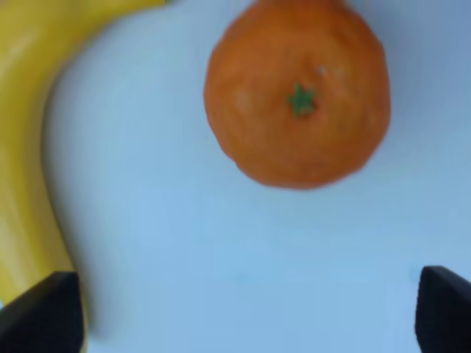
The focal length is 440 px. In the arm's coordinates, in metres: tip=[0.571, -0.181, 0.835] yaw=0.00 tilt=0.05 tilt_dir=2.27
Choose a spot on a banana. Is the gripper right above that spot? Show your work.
Banana: pixel (29, 147)
Spot straight below the gripper: (249, 168)
Offset right in the image ≈ -0.100 m
Offset up in the image ≈ 0.014 m
Image right, in the arm's axes = (cos(yaw), sin(yaw)) = (cos(0.00), sin(0.00)) = (1.000, 0.000)
Image up, in the arm's axes = (-sin(yaw), cos(yaw)) = (0.000, 1.000)
Move = offset right · image right + offset up · image up = -0.100 · (1.000, 0.000) + 0.014 · (0.000, 1.000) = (-0.100, 0.014) m
New position = tip + move = (0.571, -0.181) + (-0.100, 0.014) = (0.471, -0.167) m
Length of the move = √((-0.100)² + 0.014²) = 0.101 m
Lined up (within 0.02 m)? 0.101 ≥ 0.02, so no
